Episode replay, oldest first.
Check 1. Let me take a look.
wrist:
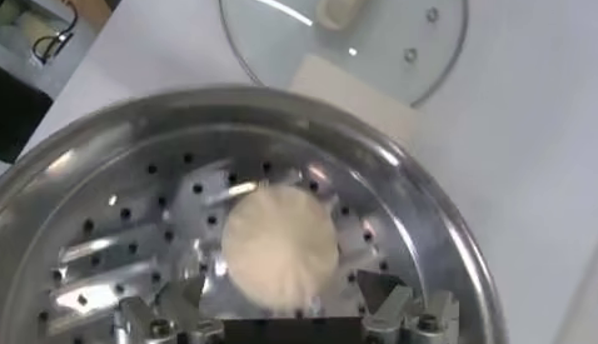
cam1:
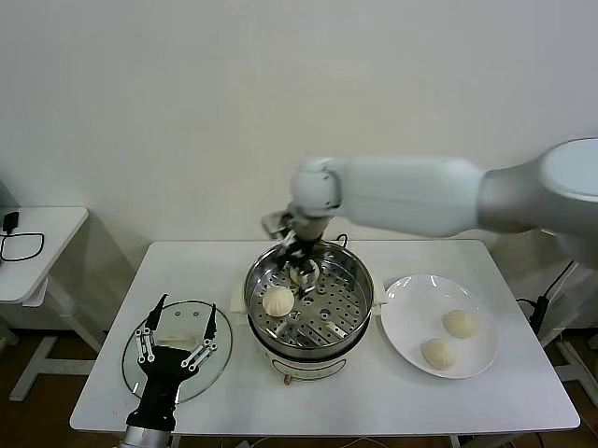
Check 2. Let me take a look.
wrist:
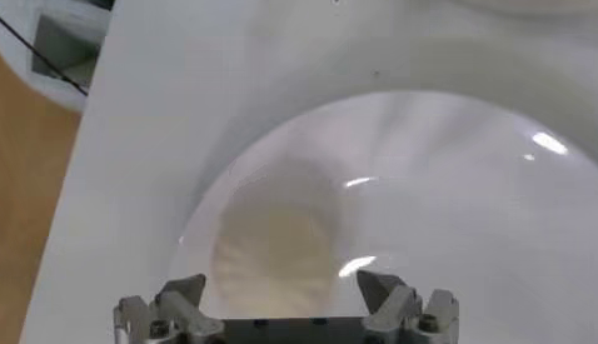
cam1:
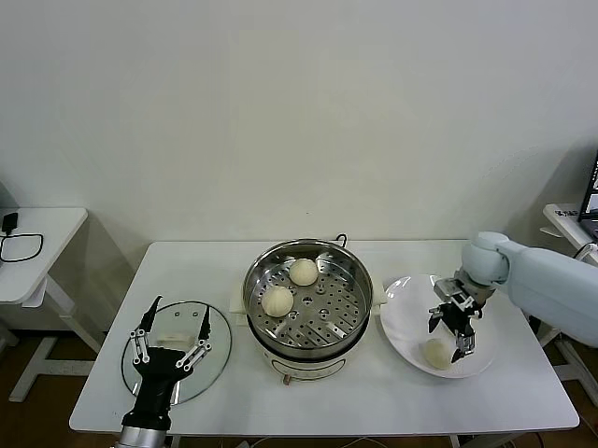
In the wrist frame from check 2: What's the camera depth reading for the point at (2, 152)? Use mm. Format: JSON {"estimate_mm": 1151}
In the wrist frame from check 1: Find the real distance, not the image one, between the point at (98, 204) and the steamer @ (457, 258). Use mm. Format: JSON {"estimate_mm": 223}
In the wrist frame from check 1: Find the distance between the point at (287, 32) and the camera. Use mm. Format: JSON {"estimate_mm": 452}
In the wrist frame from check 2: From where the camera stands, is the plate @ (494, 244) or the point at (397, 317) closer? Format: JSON {"estimate": "point at (397, 317)"}
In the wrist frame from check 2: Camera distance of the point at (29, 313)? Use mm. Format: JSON {"estimate_mm": 297}
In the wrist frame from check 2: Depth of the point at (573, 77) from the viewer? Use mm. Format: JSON {"estimate_mm": 291}
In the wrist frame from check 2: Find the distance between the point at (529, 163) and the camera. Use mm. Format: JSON {"estimate_mm": 270}
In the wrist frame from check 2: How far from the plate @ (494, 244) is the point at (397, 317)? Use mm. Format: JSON {"estimate_mm": 146}
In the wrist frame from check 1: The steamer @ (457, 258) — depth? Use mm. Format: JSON {"estimate_mm": 233}
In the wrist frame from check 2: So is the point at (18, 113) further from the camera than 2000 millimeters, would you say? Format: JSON {"estimate": false}
